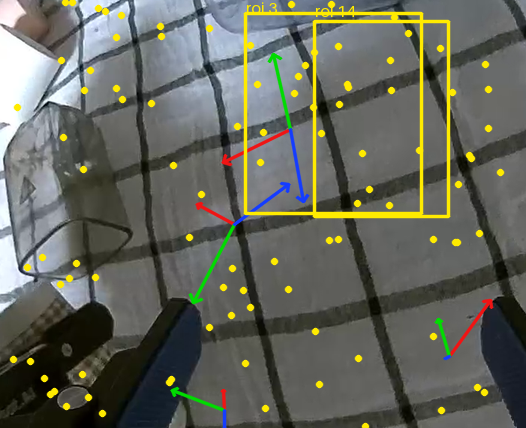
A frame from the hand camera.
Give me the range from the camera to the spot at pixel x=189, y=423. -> 23.3cm
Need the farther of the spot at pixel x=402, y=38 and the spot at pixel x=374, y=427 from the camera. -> The spot at pixel x=402, y=38
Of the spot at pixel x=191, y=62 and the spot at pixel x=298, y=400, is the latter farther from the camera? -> Nope
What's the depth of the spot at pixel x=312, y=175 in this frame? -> 23.1cm
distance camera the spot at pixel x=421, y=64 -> 21.8cm
